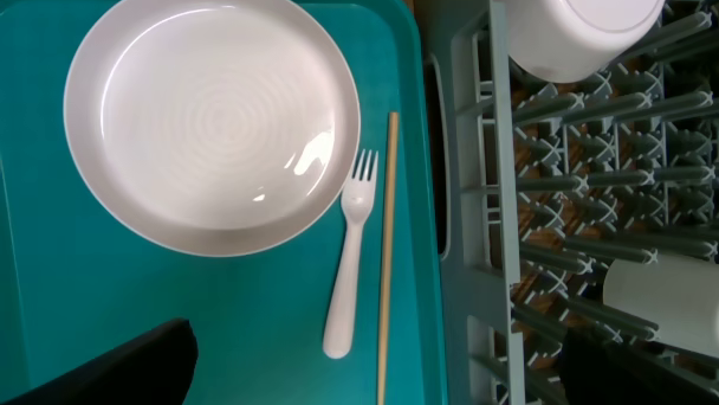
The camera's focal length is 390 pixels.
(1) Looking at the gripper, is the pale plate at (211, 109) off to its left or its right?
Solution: Left.
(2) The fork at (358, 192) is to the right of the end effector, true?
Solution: Nope.
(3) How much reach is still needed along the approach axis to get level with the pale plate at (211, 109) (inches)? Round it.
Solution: About 8 in.
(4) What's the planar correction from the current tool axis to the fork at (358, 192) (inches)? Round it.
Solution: 1 in left; 2 in down.
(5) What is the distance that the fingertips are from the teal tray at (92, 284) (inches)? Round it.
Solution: About 10 in.
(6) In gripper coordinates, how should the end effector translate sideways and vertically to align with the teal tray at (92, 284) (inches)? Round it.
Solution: 8 in left; 4 in down.
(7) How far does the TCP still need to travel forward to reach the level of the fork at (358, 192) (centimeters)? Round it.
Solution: About 20 cm.
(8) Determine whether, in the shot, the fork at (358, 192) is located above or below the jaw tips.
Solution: Above.
